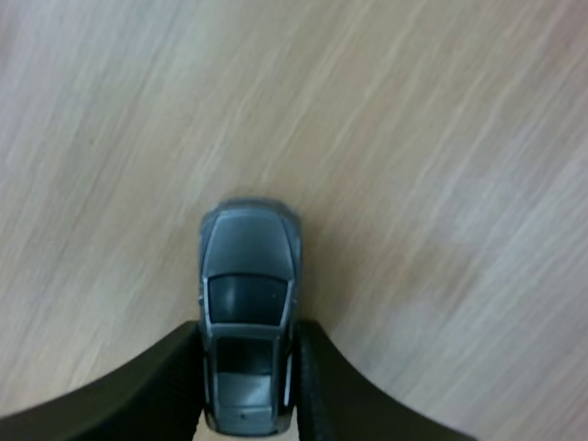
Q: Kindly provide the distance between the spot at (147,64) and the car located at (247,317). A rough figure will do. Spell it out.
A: Seven centimetres.
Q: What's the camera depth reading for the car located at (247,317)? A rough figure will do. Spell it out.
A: Ten centimetres.
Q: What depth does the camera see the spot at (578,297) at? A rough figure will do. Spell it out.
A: Eleven centimetres.
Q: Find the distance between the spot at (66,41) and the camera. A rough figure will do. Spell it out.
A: Ten centimetres.
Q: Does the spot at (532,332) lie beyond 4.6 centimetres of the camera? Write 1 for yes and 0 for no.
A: 1
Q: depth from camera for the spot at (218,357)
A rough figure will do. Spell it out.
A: Ten centimetres.
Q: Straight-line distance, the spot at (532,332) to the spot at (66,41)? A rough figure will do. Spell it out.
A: Fifteen centimetres.
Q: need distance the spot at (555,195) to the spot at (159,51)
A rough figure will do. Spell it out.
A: Eleven centimetres.
